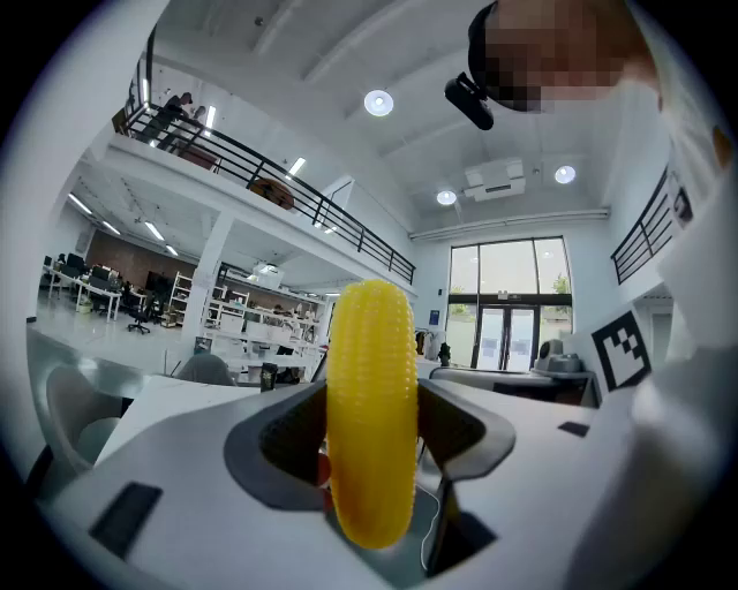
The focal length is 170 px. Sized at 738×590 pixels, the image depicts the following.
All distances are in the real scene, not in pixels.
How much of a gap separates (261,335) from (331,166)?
4.893m

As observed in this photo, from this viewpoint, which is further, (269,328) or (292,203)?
(292,203)

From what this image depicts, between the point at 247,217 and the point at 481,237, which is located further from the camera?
the point at 481,237

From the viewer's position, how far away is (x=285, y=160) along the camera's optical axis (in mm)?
4232

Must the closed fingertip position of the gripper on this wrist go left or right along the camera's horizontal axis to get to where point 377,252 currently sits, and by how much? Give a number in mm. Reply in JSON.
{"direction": "right", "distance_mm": 218}

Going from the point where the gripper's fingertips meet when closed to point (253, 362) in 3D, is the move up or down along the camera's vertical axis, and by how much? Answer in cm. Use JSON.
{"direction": "down", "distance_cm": 99.4}

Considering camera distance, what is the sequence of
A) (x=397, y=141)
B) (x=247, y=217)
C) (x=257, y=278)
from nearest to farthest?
(x=247, y=217) < (x=257, y=278) < (x=397, y=141)

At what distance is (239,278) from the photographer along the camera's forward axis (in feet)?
7.234

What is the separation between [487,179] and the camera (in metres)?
3.060

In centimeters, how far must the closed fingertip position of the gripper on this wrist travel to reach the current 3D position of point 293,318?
300.4

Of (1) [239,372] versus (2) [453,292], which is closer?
(1) [239,372]

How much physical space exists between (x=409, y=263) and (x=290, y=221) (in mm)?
3925

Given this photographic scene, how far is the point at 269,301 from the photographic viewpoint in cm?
659.4

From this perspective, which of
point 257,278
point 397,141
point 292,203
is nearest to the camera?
point 257,278

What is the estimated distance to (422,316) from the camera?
16.975 ft

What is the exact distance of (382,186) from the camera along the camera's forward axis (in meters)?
4.428

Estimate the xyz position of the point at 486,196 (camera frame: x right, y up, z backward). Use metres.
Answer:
(3.086, 2.619, -3.682)

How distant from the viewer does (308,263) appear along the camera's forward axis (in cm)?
377.3

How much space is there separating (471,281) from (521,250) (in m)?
1.741

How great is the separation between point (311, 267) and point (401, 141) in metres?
3.876

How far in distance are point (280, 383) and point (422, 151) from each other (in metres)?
5.964

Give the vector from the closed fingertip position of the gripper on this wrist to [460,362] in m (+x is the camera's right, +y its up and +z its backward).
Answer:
(2.539, -1.790, -4.192)

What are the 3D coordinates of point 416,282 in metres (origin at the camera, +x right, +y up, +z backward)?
(1.594, 0.430, -5.589)

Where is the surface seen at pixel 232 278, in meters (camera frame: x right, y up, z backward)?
(-2.026, 0.263, -2.197)

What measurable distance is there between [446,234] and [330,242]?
369.6 centimetres

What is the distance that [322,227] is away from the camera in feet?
11.381

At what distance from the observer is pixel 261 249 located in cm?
374.9
